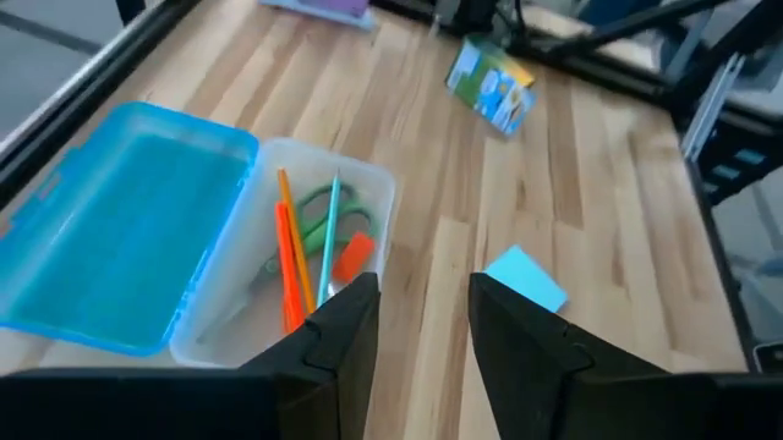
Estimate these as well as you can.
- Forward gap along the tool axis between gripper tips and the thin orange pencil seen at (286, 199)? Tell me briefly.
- That'd be 24 cm.
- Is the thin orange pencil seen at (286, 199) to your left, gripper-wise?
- yep
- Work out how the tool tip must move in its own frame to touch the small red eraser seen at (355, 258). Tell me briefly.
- Move 5 cm left, 10 cm down and 23 cm forward.
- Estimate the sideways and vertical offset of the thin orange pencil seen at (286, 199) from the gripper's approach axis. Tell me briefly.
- It's 11 cm left and 5 cm down.
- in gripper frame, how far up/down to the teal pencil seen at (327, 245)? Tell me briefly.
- Shift 8 cm down.
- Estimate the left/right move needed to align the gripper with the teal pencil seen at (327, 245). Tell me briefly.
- Something like 7 cm left.
